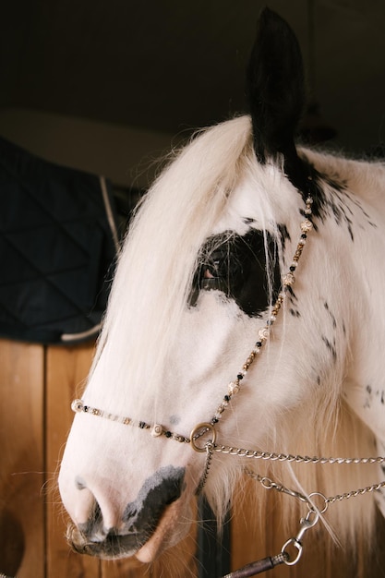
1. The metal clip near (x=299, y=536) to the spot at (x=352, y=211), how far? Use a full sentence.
A straight line from the metal clip near (x=299, y=536) to the spot at (x=352, y=211) would be 0.459 meters long.
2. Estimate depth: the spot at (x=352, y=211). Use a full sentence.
The spot at (x=352, y=211) sits 0.813 meters from the camera.
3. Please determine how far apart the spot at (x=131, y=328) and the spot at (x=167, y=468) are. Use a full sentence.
The vector from the spot at (x=131, y=328) to the spot at (x=167, y=468) has a length of 0.182 meters.
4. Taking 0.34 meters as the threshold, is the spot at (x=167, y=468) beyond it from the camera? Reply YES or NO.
YES
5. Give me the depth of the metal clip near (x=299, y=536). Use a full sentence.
The metal clip near (x=299, y=536) appears at a camera distance of 0.752 meters.
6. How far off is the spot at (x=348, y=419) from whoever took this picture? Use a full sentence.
The distance between the camera and the spot at (x=348, y=419) comes out to 0.925 meters.
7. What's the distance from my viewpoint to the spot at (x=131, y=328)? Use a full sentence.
The distance between the lens and the spot at (x=131, y=328) is 0.709 meters.
